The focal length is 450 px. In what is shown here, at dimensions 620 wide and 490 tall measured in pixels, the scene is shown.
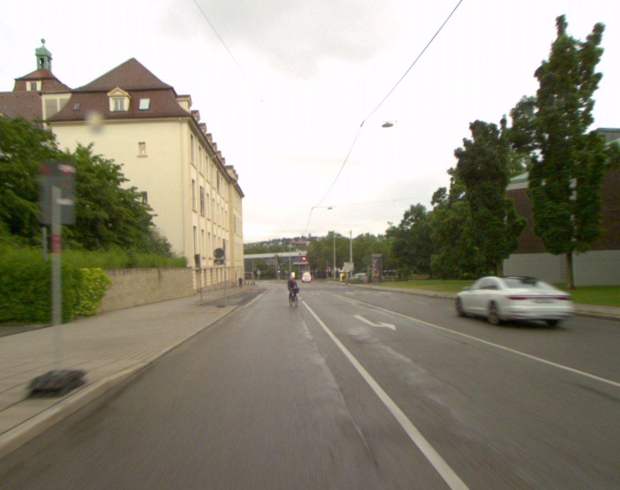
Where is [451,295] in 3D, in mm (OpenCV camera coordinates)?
(10176, 3759, 33601)

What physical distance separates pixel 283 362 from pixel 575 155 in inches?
1036

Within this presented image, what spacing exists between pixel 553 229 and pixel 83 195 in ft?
97.5

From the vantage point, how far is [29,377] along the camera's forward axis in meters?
7.19

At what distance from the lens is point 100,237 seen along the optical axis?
86.4 ft

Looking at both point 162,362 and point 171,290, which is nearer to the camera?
point 162,362

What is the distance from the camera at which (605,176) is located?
2801 centimetres

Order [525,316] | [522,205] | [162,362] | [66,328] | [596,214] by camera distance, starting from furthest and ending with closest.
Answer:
[522,205]
[596,214]
[66,328]
[525,316]
[162,362]

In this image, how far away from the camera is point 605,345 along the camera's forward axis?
1090cm

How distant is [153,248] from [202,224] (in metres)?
12.0

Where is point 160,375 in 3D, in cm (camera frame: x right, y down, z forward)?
(-274, 235, 782)

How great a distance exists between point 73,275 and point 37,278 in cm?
119

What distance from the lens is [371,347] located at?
1046cm

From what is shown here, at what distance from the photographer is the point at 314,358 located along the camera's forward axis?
915 cm

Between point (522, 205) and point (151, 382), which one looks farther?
point (522, 205)

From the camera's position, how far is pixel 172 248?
4003 centimetres

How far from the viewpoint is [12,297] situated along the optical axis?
50.6 feet

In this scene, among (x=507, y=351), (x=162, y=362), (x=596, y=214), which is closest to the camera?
(x=162, y=362)

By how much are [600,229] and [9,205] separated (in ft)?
108

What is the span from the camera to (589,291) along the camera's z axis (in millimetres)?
29278

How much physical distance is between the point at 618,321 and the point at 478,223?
2440cm

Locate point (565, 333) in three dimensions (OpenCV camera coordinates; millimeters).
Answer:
(6835, 2448, 12572)

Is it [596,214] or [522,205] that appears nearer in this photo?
[596,214]
